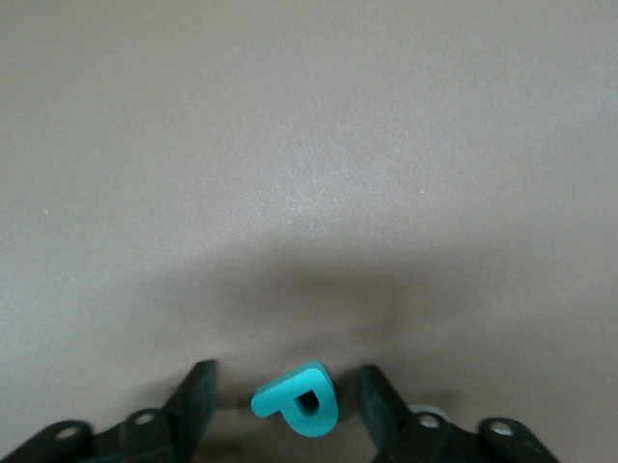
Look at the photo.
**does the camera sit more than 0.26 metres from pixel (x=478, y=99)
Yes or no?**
no

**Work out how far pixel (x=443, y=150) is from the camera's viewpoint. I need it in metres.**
0.148 metres

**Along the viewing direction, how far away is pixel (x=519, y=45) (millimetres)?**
147 millimetres

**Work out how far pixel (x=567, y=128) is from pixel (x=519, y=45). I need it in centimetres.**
3.8 centimetres

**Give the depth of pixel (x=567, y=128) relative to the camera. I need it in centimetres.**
14.7 centimetres

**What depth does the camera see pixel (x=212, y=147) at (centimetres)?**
15.2 centimetres

